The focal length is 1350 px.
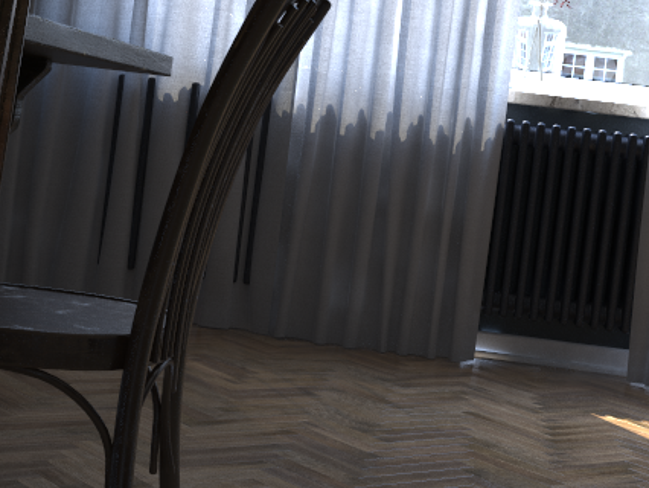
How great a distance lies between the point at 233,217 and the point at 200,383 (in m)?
0.91

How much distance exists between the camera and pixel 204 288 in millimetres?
4162

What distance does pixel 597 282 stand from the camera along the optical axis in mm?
4057

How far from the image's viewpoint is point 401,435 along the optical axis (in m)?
2.99

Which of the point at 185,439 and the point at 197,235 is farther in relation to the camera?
the point at 185,439

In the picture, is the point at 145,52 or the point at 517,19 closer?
the point at 145,52

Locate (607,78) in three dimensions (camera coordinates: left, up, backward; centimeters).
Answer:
(-92, 54, -437)

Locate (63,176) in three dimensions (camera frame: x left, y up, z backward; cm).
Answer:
(82, 21, -423)

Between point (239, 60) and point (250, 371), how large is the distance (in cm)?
222

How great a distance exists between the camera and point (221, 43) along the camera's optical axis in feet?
13.5

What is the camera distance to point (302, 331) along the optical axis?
415 centimetres

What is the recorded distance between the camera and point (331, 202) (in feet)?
13.3

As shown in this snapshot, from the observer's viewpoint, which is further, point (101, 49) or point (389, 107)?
point (389, 107)

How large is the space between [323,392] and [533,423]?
519 mm

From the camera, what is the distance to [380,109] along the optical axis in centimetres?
403

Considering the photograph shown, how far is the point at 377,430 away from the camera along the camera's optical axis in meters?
3.01

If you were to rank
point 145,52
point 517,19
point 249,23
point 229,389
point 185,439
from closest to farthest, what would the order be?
1. point 249,23
2. point 145,52
3. point 185,439
4. point 229,389
5. point 517,19

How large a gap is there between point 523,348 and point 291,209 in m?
0.85

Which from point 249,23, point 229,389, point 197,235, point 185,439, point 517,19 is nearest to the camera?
point 249,23

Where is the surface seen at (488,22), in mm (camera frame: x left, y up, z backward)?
(-487, 660, -3978)

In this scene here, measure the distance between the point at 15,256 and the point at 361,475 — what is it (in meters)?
2.00

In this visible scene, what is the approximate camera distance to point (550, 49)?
4156 mm

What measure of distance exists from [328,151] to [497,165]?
51 centimetres
